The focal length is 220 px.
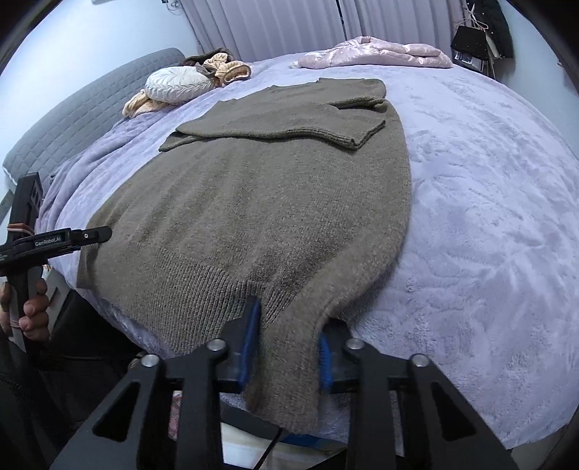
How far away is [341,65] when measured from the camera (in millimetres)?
568

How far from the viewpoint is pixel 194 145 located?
0.995ft

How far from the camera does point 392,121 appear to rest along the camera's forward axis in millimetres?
200

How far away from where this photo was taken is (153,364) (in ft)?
0.20

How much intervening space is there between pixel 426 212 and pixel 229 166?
18.4 centimetres

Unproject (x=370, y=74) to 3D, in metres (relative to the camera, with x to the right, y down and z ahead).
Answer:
(0.212, -0.420, 0.390)

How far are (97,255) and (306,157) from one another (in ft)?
0.83

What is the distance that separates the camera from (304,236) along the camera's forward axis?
13.1 centimetres

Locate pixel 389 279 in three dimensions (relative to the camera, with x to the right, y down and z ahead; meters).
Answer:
(0.055, 0.017, 0.105)

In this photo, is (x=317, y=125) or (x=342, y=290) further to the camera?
(x=317, y=125)

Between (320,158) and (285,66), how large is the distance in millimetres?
944

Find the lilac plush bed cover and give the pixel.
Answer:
(489,217)

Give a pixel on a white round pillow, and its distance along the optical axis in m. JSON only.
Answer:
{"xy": [179, 85], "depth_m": 0.693}

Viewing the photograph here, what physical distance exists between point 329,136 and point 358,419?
0.707 ft

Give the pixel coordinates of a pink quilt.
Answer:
(380, 51)

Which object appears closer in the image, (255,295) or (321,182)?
(255,295)

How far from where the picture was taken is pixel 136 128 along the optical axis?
0.72m

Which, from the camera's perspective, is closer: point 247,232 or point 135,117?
point 247,232

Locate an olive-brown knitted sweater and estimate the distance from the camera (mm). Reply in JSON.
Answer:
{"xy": [271, 199], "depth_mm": 164}

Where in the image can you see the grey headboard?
(83, 112)

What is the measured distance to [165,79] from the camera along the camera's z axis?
672mm

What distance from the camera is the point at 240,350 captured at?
0.08 metres
